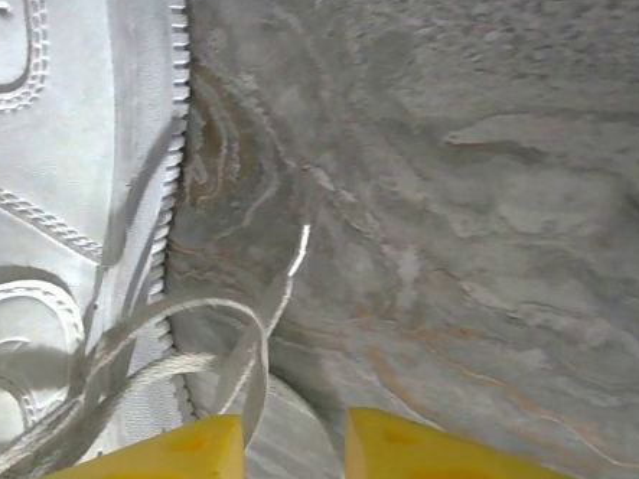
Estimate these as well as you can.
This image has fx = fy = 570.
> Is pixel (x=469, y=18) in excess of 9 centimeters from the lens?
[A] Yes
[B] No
A
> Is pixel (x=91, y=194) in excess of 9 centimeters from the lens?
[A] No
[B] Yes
B
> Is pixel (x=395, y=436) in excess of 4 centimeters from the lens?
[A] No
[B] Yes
B
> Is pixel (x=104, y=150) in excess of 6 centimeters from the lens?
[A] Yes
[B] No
A
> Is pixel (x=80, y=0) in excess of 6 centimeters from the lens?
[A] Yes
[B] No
A
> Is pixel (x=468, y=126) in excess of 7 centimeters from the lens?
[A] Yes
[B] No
A
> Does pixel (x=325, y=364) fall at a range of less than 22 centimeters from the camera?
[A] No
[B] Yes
B
